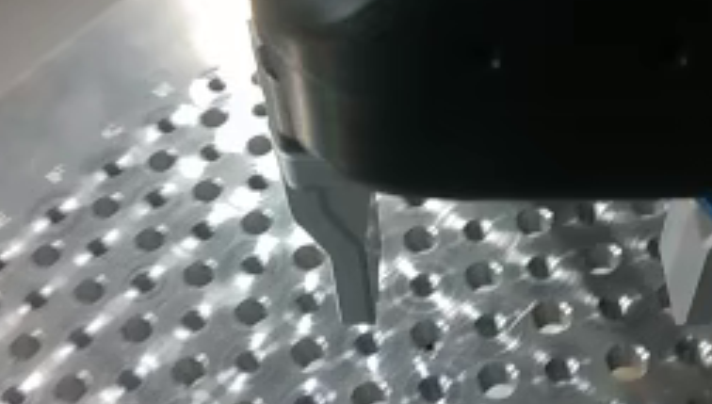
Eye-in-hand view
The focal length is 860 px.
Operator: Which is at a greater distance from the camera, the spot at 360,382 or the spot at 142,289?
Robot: spot at 142,289
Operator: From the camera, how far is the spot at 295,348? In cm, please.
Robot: 20.1
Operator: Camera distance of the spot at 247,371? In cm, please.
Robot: 20.0
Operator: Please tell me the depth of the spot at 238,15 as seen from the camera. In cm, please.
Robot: 28.7
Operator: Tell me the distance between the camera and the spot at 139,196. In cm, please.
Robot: 24.5
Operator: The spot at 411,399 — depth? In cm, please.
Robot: 18.4
